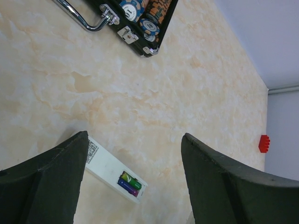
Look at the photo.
the white remote control at column 111, row 170 L/R of the gripper: Left
the dark purple battery at column 128, row 186 left-right offset from the gripper axis: Left: 0.7 centimeters
the white remote control at column 111, row 170 depth along approach from the jaw tips: 3.9 centimeters
depth to the dark purple battery at column 128, row 186: 30.2 centimeters
